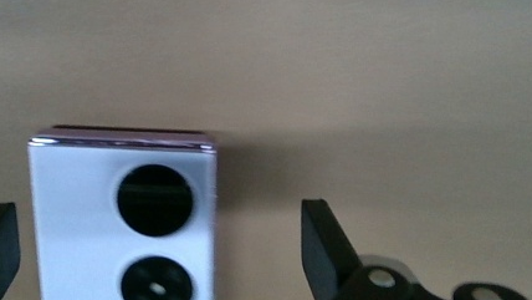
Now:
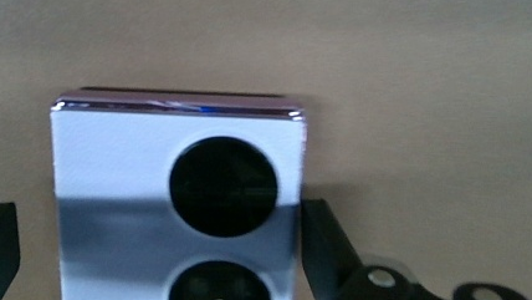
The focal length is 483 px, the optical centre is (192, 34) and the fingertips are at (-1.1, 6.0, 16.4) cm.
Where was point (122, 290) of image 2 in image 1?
[84, 278]
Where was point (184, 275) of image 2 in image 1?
[130, 267]
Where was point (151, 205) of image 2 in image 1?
[103, 216]
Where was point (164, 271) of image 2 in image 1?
[115, 265]
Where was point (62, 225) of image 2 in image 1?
[40, 230]
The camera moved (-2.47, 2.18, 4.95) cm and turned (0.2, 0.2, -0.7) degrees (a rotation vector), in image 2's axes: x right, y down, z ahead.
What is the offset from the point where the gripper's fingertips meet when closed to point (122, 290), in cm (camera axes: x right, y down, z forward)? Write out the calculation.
Same point in image 1: (84, 278)
Lens distortion: small
Corrected for the turn = (84, 278) rotated by (-0.2, -0.2, 0.7) degrees = (79, 279)
Shift in x = 79 - 122 = -43 px
Pixels from centre = 79 - 192 = -113 px
Depth = (focal length * move right - pixels from centre * move ahead) / shift = (483 * (-2.47) - (-113) * 4.95) / (-43) = (-1193.01 - (-559.35)) / (-43) = -633.66 / (-43) = 14.7 cm
Right of the camera = (x - centre x) * depth / focal length = (122 - 192) * 14.7 / 483 = -2.1 cm
Down from the camera = (y - centre y) * depth / focal length = (290 - 34) * 14.7 / 483 = 7.8 cm
Offset = (right, down, depth) - fingertips = (-2.1, 7.8, 14.7) - (-1.1, 6.0, 16.4) = (-1.0, 1.8, -1.7) cm
Is that point where the fingertips would close? maybe
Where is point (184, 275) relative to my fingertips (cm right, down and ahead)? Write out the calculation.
Same point in image 1: (130, 267)
Lens distortion: small
Corrected for the turn = (130, 267) rotated by (-0.2, -0.2, 0.7) degrees = (125, 268)
Shift in x = 125 - 184 = -59 px
Pixels from centre = 125 - 192 = -67 px
Depth = (focal length * move right - pixels from centre * move ahead) / shift = (483 * (-2.47) - (-67) * 4.95) / (-59) = (-1193.01 - (-331.65)) / (-59) = -861.36 / (-59) = 14.6 cm
Right of the camera = (x - centre x) * depth / focal length = (184 - 192) * 14.6 / 483 = -0.2 cm
Down from the camera = (y - centre y) * depth / focal length = (275 - 34) * 14.6 / 483 = 7.3 cm
Offset = (right, down, depth) - fingertips = (-0.2, 7.3, 14.6) - (-1.1, 6.0, 16.4) = (0.9, 1.3, -1.8) cm
Is that point where the fingertips would close? maybe
